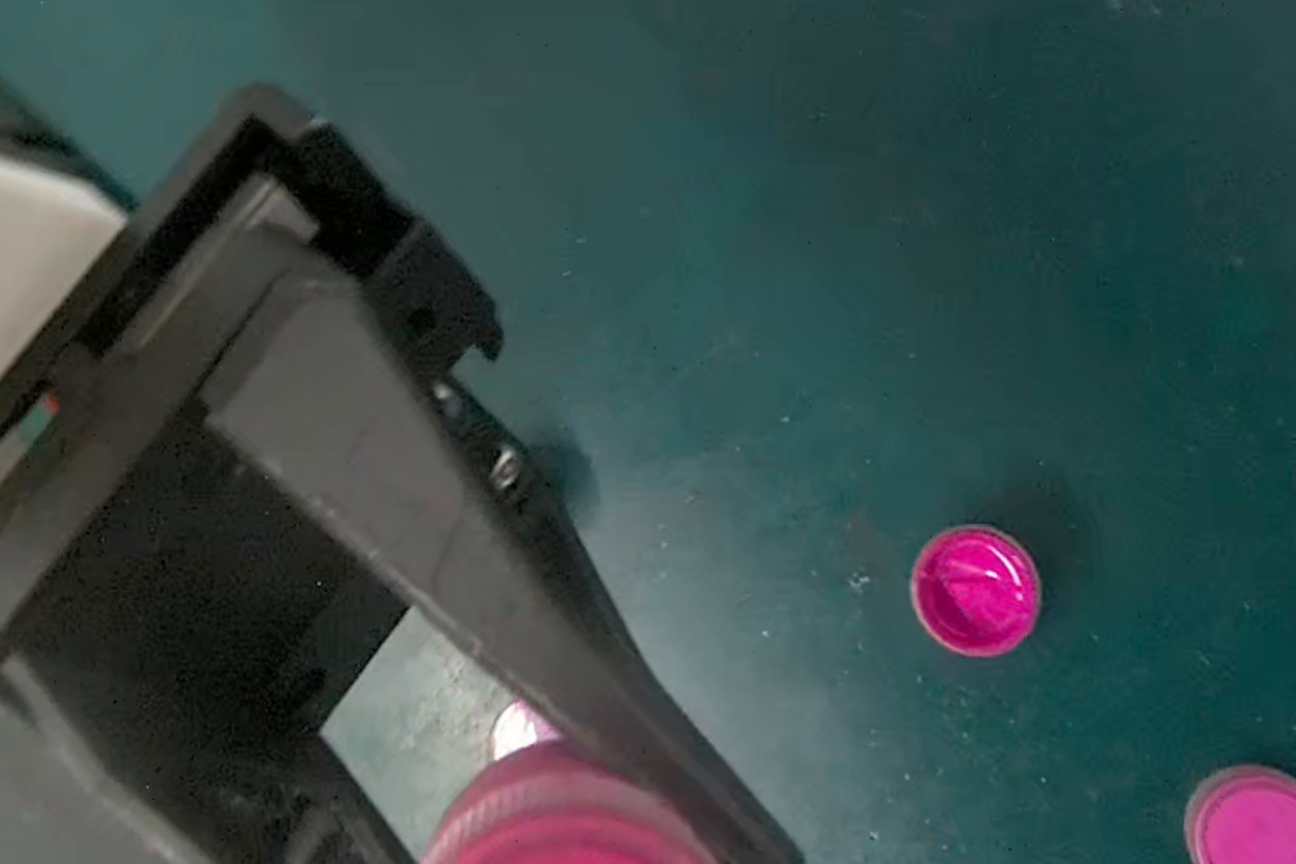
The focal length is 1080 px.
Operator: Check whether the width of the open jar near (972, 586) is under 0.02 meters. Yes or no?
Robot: no
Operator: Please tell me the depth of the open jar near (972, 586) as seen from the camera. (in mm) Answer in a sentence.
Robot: Looking through the camera, the open jar near (972, 586) is about 296 millimeters away.
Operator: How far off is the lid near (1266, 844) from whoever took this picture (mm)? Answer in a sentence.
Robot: The estimated depth of the lid near (1266, 844) from the camera is 275 millimeters.
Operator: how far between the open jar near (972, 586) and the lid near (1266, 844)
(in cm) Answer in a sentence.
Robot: A string stretched from the open jar near (972, 586) to the lid near (1266, 844) would measure 9.1 centimeters.
